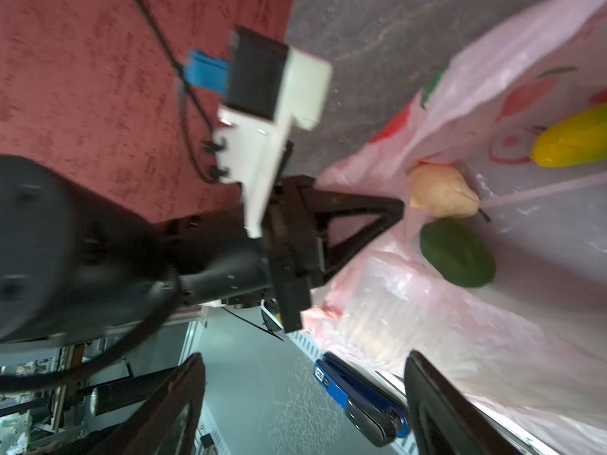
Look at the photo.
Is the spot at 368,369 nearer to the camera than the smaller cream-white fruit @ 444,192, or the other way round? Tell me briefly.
The nearer one is the smaller cream-white fruit @ 444,192.
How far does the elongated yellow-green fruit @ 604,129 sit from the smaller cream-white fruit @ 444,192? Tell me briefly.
I get 137 millimetres.
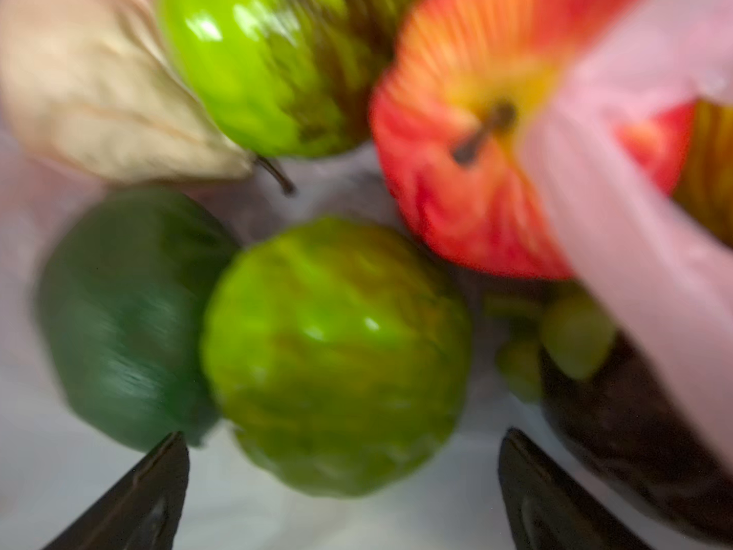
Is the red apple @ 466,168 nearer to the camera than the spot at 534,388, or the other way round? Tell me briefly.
The nearer one is the red apple @ 466,168.
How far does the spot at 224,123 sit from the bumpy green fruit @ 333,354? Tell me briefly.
I get 68 millimetres.
